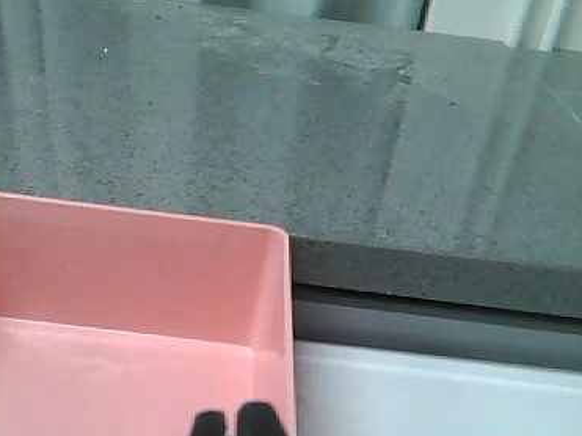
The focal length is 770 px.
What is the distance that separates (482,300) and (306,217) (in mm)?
144

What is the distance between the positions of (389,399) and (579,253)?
0.18 meters

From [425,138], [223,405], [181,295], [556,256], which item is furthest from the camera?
[425,138]

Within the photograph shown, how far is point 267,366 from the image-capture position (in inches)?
19.03

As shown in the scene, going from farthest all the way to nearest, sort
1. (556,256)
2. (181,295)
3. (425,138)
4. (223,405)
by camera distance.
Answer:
(425,138)
(556,256)
(181,295)
(223,405)

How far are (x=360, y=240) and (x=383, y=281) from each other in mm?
37

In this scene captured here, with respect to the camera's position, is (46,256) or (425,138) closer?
(46,256)

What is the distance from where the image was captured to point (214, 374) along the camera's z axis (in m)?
0.54

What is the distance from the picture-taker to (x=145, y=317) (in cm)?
56.0

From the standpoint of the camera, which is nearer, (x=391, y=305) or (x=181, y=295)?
(x=181, y=295)

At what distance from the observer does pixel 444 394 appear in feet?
1.89

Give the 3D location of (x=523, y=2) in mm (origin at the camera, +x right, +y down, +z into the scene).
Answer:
(324, -302, 1142)

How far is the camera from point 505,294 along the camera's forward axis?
1.923 ft

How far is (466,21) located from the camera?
45.86 inches

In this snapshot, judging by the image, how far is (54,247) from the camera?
0.53m

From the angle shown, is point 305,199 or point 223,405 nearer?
point 223,405

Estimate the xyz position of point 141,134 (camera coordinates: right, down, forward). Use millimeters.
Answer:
(-131, -74, 673)

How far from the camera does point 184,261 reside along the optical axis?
53.7 centimetres

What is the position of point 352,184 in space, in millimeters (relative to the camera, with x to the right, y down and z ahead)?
(51, -28, 652)

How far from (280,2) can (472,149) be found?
49.1cm

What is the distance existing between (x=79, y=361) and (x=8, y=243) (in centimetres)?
9.6

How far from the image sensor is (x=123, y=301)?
55.2 cm

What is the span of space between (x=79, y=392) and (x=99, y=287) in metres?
0.08
